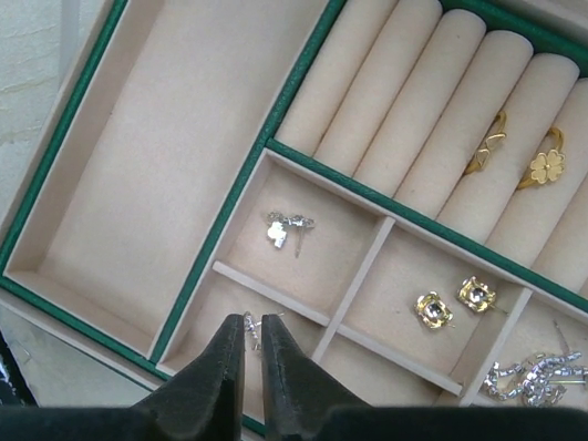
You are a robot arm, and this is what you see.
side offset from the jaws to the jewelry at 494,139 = Right: 7.6 cm.
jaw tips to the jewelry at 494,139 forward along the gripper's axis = 4.5 cm.
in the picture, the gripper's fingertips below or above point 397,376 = Above.
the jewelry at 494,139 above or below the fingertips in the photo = Above.
